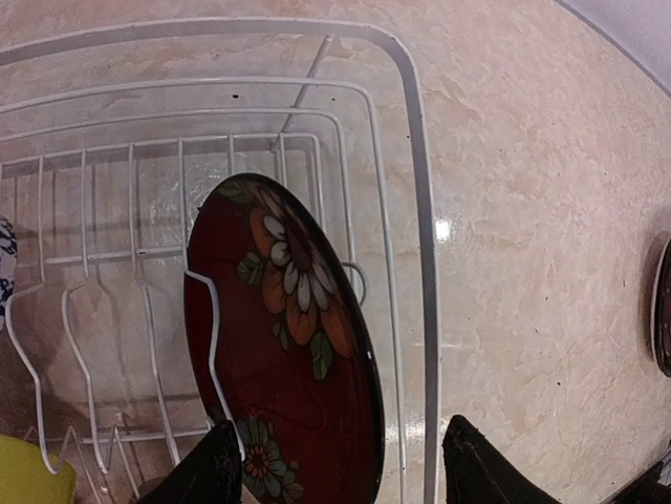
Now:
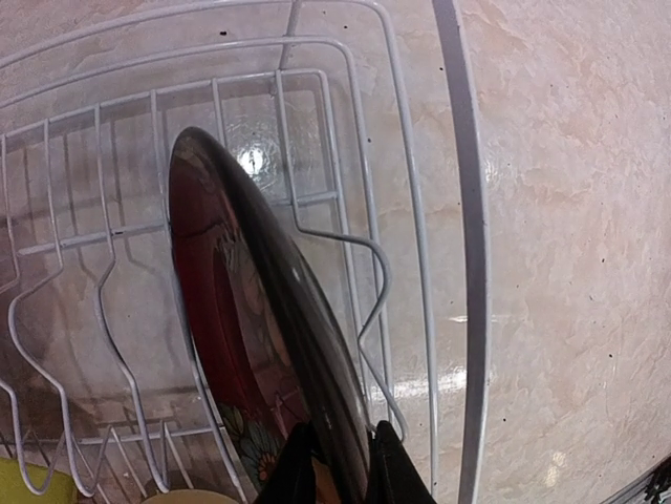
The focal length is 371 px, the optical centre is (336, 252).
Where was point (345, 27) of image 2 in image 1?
[333, 99]
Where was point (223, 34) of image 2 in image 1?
[236, 97]
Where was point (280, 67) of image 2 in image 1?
[283, 130]
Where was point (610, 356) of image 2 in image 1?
[558, 384]
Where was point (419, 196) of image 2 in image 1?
[386, 241]
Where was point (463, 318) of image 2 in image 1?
[422, 343]
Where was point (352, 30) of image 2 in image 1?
[339, 102]
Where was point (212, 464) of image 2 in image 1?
hidden
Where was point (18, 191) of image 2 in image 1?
[44, 208]
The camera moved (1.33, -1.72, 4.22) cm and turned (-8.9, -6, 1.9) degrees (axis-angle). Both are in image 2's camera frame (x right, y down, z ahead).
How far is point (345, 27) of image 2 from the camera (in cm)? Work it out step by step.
Same point in image 1: (333, 99)
Lens distortion: too large to triangulate
Estimated depth ≈ 18.4 cm
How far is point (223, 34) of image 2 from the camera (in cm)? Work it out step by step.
Same point in image 1: (236, 97)
Lens distortion: too large to triangulate
Estimated depth ≈ 17.0 cm
